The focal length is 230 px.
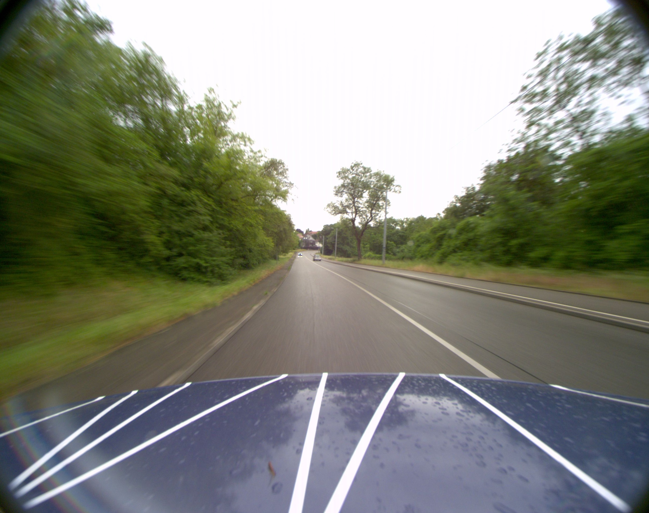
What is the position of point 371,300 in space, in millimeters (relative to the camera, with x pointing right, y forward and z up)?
(1630, 8200, -1481)

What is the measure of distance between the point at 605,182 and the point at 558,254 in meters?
3.35

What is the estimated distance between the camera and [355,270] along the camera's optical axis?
22.3 meters

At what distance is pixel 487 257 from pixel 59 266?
1832 centimetres

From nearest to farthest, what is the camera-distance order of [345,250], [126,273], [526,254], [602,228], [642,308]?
[642,308] → [126,273] → [602,228] → [526,254] → [345,250]

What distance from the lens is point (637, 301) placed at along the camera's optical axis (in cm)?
623

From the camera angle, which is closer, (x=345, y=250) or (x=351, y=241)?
(x=345, y=250)

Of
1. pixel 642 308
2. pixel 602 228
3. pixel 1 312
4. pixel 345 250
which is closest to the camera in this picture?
pixel 1 312

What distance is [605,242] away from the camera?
32.2ft

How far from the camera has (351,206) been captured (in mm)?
40052

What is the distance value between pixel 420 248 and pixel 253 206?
801 inches

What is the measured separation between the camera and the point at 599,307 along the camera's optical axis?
19.9 feet

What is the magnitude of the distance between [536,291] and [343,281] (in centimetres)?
869

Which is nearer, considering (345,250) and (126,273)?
(126,273)

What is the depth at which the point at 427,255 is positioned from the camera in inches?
898

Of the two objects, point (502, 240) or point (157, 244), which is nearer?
point (157, 244)

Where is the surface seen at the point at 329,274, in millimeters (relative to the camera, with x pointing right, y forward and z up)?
(275, 19216, -1276)

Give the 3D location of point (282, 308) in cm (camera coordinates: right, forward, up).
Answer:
(-145, 757, -163)

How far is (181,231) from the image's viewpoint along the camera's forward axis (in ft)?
31.6

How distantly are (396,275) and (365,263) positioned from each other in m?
17.5

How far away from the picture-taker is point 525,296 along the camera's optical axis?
24.9ft

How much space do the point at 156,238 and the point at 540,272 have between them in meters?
16.4

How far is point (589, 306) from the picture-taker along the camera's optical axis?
623cm
